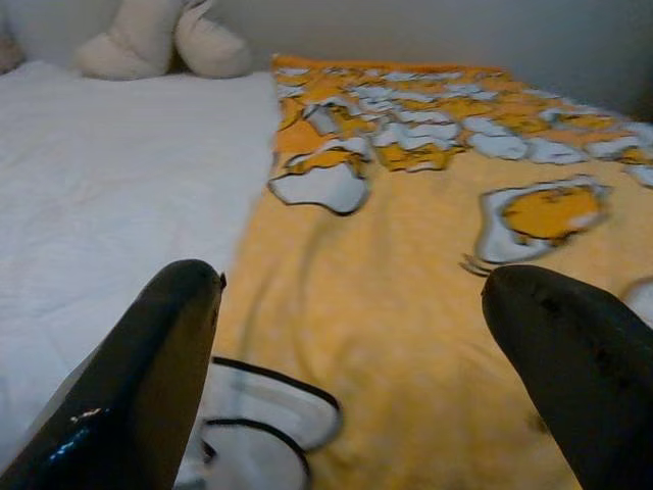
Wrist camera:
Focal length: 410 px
The distance between the lens and the surface at (532, 316) is 84 millimetres.
Looking at the surface at (414, 463) and the surface at (561, 326), what sits nearer the lens is the surface at (561, 326).
Between the surface at (604, 159) and the surface at (637, 257), the object deeper in the scene is the surface at (604, 159).
